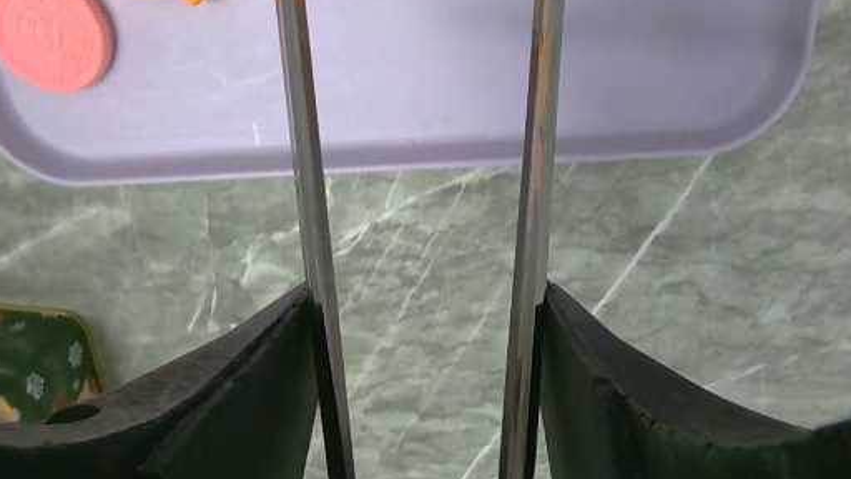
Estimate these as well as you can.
(1) Someone sees this photo directly on a screen. Which half, left or right, should they look at to find the orange round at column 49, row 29?
Solution: Left.
(2) Is the orange round lost if only the left half of the frame is kept?
Solution: No.
